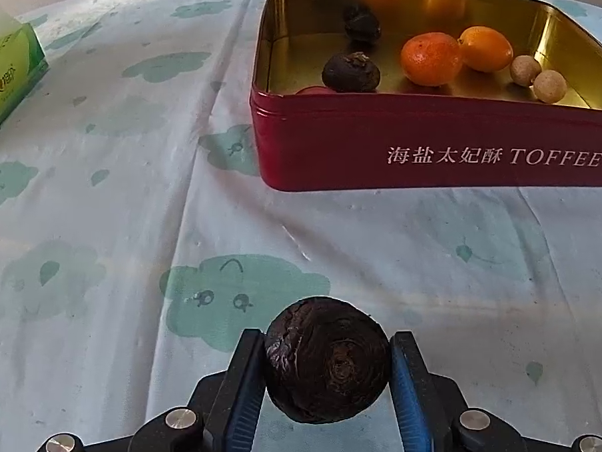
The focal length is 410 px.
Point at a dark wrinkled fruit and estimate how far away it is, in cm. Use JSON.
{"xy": [329, 355], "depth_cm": 10.5}
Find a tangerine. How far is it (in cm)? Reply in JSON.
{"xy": [432, 61], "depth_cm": 23.1}
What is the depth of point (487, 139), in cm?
17.3
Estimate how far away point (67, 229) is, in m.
0.178
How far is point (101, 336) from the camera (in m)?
0.144
